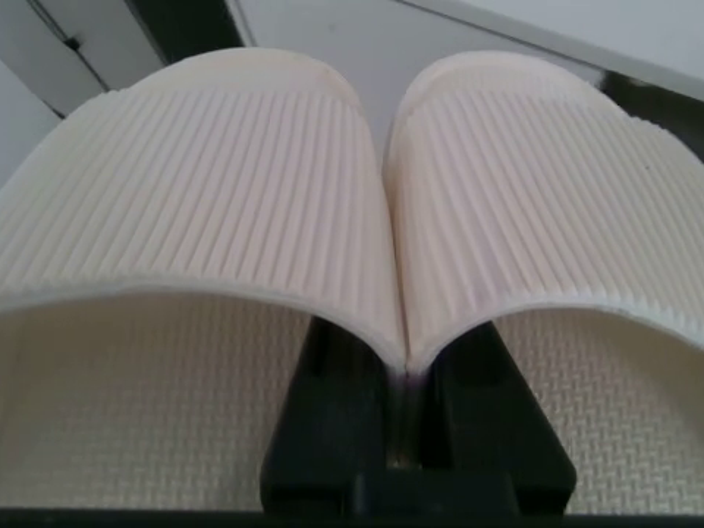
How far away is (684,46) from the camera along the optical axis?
0.855 feet

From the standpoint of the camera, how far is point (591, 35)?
0.271 m

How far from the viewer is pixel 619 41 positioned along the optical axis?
0.873 feet

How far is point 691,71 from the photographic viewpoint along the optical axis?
252 millimetres
